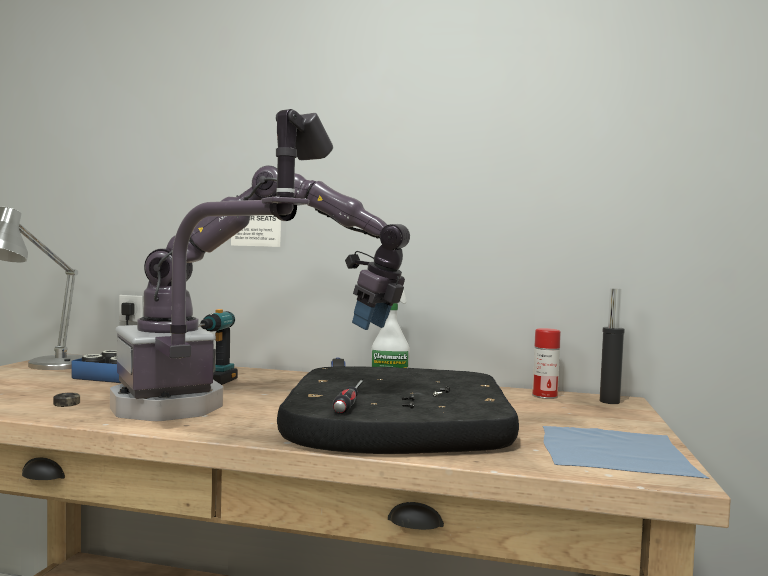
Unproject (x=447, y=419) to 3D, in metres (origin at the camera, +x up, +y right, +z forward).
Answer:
(-0.240, 0.116, 1.125)

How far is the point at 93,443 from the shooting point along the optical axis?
120.4cm

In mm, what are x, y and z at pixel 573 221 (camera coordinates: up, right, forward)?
(179, 510, 1657)

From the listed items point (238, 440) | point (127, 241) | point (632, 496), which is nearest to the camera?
point (632, 496)

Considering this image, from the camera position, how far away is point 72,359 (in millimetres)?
1816

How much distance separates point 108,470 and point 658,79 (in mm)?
1603

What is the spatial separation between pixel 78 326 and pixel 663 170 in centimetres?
182.4

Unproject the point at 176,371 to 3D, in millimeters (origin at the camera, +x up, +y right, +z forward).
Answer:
(-176, -437, 1298)

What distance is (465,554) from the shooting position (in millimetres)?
1124

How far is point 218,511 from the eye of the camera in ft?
4.034

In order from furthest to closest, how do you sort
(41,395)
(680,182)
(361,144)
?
1. (361,144)
2. (680,182)
3. (41,395)

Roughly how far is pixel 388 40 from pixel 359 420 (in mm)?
1137

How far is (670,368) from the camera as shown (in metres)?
1.622

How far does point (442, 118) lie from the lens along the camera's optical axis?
172.0cm

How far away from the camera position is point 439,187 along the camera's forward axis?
1.731m

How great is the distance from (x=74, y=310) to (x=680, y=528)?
1.830m

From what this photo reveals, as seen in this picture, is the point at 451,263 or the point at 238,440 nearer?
the point at 238,440

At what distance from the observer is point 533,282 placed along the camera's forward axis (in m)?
1.688

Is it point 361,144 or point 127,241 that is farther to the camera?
point 127,241

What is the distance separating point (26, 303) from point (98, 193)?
0.457 meters

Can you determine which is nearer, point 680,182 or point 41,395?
point 41,395

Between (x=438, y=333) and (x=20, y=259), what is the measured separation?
1.156 meters

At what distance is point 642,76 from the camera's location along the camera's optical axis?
160.1 centimetres
